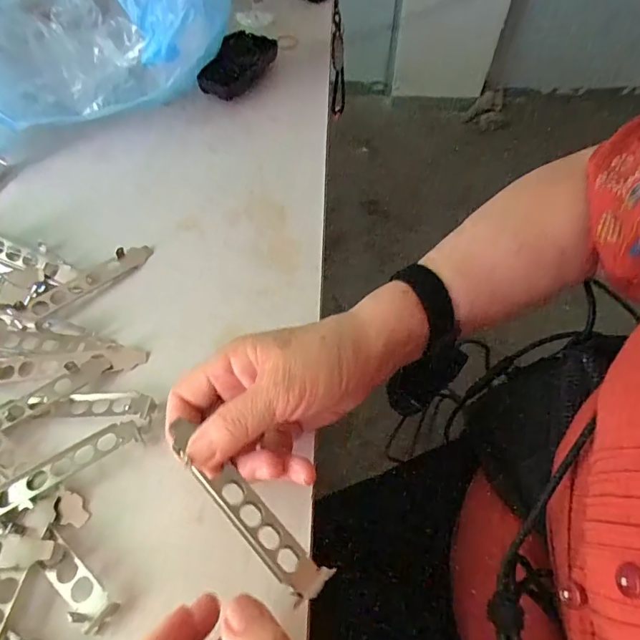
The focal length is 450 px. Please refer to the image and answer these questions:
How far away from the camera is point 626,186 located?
0.935 feet

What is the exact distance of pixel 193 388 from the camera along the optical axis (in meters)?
0.279

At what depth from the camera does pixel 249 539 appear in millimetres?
247

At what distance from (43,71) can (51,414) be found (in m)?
0.362

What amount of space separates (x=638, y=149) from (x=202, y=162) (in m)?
0.374

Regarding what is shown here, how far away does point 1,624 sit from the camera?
257mm

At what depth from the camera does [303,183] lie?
44.6 centimetres

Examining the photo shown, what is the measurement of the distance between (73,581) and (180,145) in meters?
0.394

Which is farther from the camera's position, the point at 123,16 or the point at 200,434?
the point at 123,16

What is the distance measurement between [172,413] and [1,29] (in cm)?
47.7

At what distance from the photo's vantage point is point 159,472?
1.001 feet

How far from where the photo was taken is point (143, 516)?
294mm

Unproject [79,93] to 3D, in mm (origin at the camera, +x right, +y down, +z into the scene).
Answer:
(-247, -233, 464)

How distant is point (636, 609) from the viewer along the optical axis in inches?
7.22

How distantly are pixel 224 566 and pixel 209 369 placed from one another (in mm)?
122

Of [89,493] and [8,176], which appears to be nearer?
[89,493]

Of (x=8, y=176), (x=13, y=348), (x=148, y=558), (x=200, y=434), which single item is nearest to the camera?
(x=200, y=434)

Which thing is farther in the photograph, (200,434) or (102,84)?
(102,84)

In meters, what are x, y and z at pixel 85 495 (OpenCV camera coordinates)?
(-0.155, 0.116, 0.299)

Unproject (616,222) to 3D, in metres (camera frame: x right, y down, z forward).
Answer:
(0.190, -0.063, 0.289)

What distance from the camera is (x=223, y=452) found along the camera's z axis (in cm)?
25.3

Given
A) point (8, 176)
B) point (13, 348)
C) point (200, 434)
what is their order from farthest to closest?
point (8, 176) > point (13, 348) > point (200, 434)

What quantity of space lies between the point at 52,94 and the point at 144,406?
13.82 inches
